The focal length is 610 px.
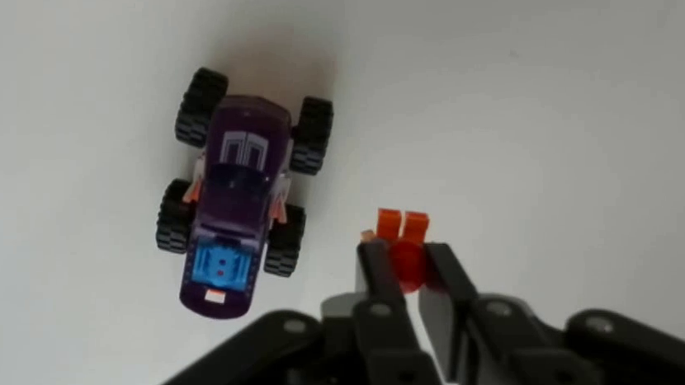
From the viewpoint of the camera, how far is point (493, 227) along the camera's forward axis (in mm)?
254

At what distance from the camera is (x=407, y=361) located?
0.101 meters

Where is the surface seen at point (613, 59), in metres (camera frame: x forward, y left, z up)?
(0.239, -0.101, 0.050)

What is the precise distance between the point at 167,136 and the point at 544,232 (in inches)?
6.22

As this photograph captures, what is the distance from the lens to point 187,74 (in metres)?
0.231

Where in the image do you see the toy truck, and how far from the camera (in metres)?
[236,205], 0.197 metres

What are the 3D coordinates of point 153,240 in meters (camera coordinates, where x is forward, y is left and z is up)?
(0.247, 0.079, -0.020)

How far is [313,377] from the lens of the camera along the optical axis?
11.8cm

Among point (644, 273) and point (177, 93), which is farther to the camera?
point (644, 273)

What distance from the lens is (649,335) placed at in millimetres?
121

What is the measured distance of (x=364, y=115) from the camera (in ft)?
0.784

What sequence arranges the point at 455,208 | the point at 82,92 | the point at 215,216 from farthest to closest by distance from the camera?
the point at 455,208 > the point at 82,92 > the point at 215,216

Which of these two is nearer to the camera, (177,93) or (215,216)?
(215,216)

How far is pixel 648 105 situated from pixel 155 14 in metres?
0.191

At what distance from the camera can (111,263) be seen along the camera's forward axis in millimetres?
248

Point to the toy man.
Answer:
[401, 224]

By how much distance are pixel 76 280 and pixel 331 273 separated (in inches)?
4.28

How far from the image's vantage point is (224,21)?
22.7 centimetres

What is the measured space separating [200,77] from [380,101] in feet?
0.228
